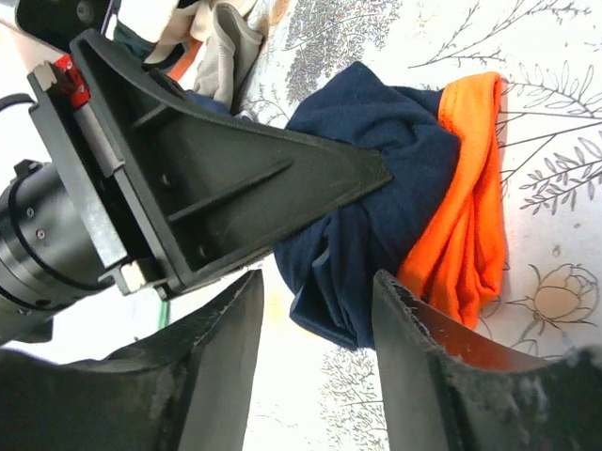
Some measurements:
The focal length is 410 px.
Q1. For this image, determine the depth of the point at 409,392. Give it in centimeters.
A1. 8.5 cm

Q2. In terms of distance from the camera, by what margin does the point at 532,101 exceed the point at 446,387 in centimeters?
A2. 6.9 cm

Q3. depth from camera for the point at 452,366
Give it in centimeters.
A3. 6.2 cm

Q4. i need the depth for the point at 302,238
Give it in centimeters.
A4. 14.6 cm

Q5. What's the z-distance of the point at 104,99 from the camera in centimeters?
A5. 14.5 cm

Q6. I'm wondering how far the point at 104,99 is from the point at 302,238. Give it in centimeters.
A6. 8.5 cm

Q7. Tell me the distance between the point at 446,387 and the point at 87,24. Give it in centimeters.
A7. 20.8 cm

